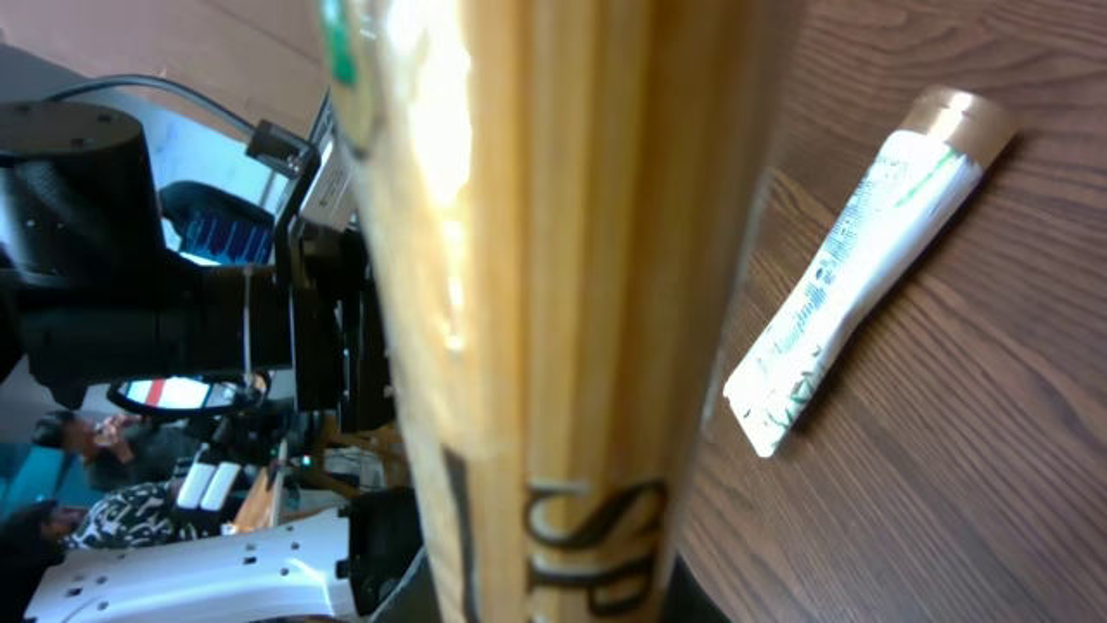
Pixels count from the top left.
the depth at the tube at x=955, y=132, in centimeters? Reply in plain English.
The estimated depth of the tube at x=955, y=132 from the camera is 27.1 centimeters.
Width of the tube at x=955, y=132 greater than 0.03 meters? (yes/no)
yes
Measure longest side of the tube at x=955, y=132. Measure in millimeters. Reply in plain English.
The length of the tube at x=955, y=132 is about 207 millimeters.
